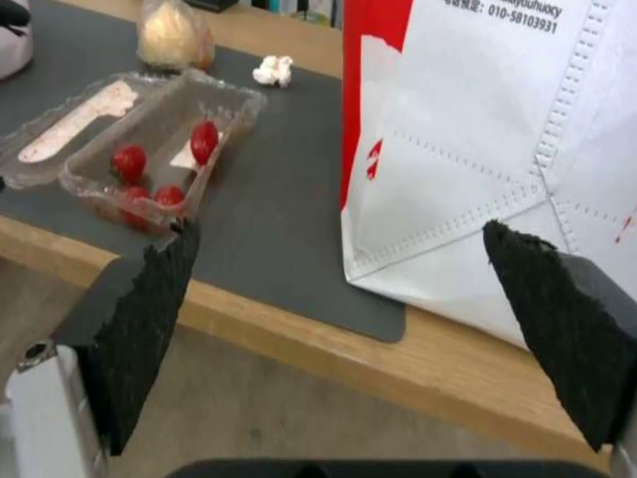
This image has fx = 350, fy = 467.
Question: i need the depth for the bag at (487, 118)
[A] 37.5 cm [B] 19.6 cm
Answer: B

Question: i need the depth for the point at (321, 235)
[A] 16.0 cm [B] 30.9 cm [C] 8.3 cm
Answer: B

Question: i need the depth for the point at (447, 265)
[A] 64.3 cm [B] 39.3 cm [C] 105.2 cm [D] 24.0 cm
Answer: D

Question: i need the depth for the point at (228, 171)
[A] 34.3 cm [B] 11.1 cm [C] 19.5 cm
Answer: A

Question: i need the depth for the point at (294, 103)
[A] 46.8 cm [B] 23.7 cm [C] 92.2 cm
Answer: A

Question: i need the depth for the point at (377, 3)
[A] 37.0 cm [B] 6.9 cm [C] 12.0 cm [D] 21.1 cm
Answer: D

